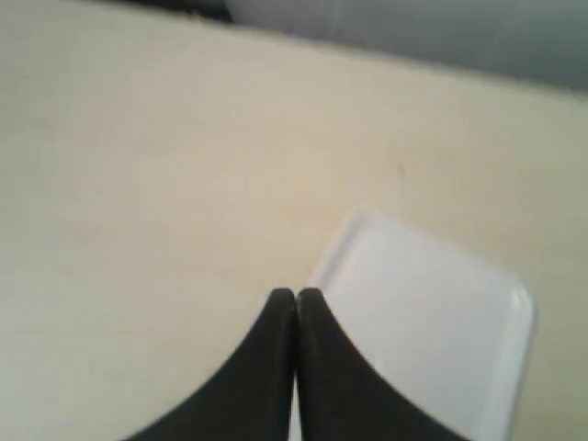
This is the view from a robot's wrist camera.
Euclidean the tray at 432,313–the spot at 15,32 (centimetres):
51.6
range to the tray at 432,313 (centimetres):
41.2
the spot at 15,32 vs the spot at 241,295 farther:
spot at 15,32
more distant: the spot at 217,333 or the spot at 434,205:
spot at 434,205
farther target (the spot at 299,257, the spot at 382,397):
spot at 299,257
